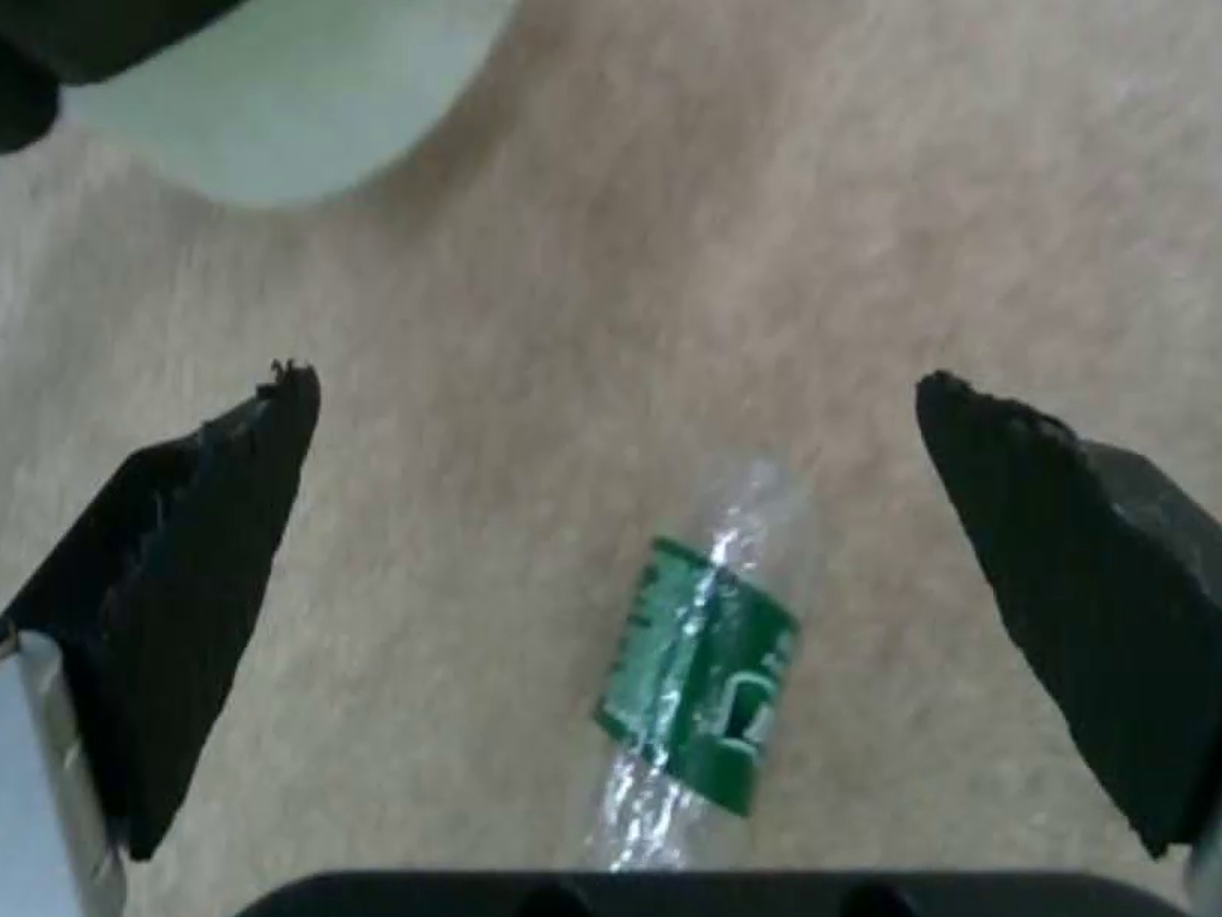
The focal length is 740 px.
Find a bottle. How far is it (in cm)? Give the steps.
Pixel: (691, 673)
Edges: (619, 648), (778, 691)
Size in pixels = √((778 − 619)² + (691 − 648)²) = 165 px
Actual size ≈ 5.4 cm
Distance from the camera = focal length × actual size / size in pixels = 740 × 5.4 / 165 = 24.2 cm
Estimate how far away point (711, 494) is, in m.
0.318
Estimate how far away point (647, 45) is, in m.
0.393
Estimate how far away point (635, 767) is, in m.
0.250
